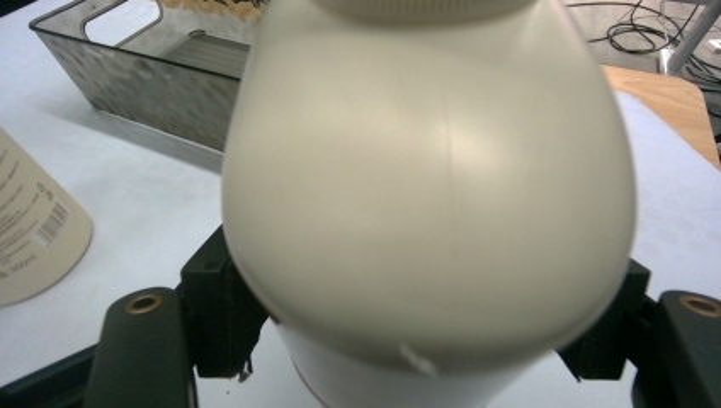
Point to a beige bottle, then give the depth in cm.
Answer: <34, 230>, 20.3 centimeters
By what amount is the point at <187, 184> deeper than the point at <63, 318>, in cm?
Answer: The point at <187, 184> is 6.2 centimeters farther back.
